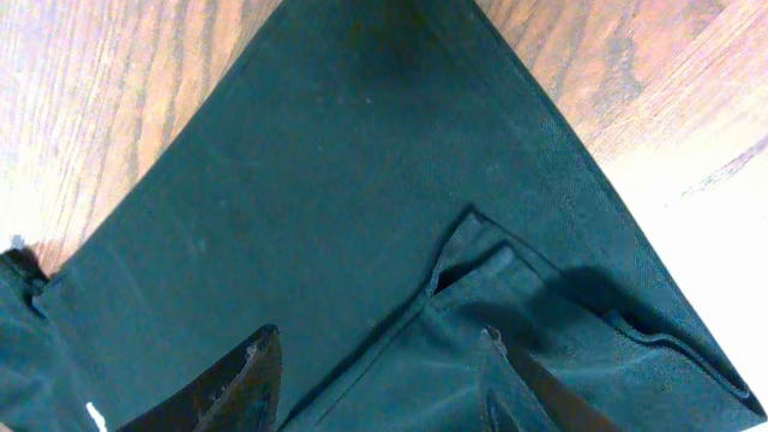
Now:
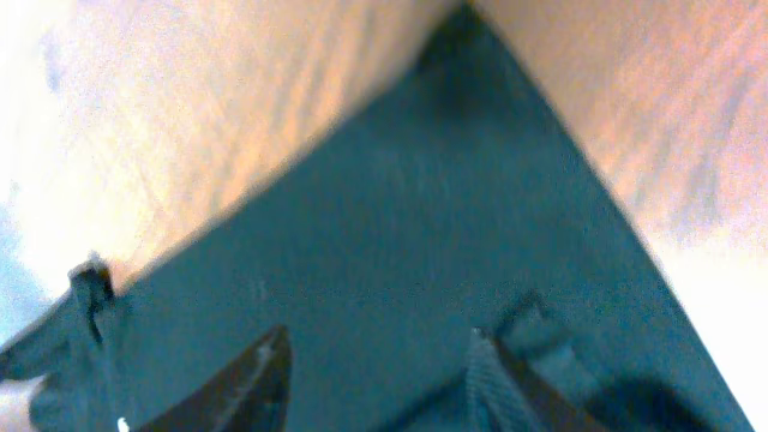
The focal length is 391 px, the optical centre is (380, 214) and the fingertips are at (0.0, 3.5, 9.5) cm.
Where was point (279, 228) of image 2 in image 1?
[207, 179]
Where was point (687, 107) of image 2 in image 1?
out of view
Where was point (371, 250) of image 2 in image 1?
[304, 184]
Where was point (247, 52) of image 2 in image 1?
out of view
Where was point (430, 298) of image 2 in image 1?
[369, 223]
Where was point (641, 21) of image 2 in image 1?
out of view
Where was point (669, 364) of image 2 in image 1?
[608, 253]
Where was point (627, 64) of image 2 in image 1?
out of view
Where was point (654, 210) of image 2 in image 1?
[575, 90]
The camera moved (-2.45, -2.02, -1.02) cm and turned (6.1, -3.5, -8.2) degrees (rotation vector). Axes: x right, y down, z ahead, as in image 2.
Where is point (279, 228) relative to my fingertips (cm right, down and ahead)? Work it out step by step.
In image 1: (207, 179)
Lens distortion: small
Corrected for the turn = (207, 179) rotated by (-6.1, 3.5, 8.2) degrees = (239, 199)
Disparity in x = 239 - 279 = -40 px
Pixels from centre = 239 - 380 = -141 px
Depth = (focal length * move right - pixels from centre * move ahead) / disparity = (391 * (-2.45) - (-141) * (-1.02)) / (-40) = (-957.95 - 143.82) / (-40) = -1101.77 / (-40) = 27.5 cm
Right of the camera = (x - centre x) * depth / focal length = (279 - 380) * 27.5 / 391 = -7.1 cm
Down from the camera = (y - centre y) * depth / focal length = (228 - 214) * 27.5 / 391 = 1.0 cm
From the fingertips = (right, down, depth) - fingertips = (-7.1, 1.0, 27.5) - (0.0, 3.5, 9.5) = (-7.1, -2.5, 18.0) cm
Between the fingers? no
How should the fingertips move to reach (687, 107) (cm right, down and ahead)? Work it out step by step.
In image 1: out of view, so can't triangulate
Depth by eye: about 17.1 cm
Right of the camera: about 13.6 cm
Down from the camera: about -4.7 cm
From the fingertips = (right, down, depth) - fingertips = (13.6, -4.7, 17.1) - (0.0, 3.5, 9.5) = (13.6, -8.2, 7.6) cm
Between the fingers? no
